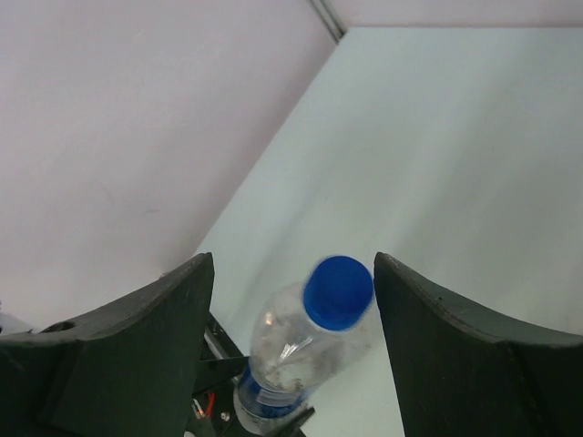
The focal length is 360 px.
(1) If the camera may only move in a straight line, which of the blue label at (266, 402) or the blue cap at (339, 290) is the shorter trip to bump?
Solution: the blue cap
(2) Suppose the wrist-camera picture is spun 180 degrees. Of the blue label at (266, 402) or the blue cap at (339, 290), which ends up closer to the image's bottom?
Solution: the blue cap
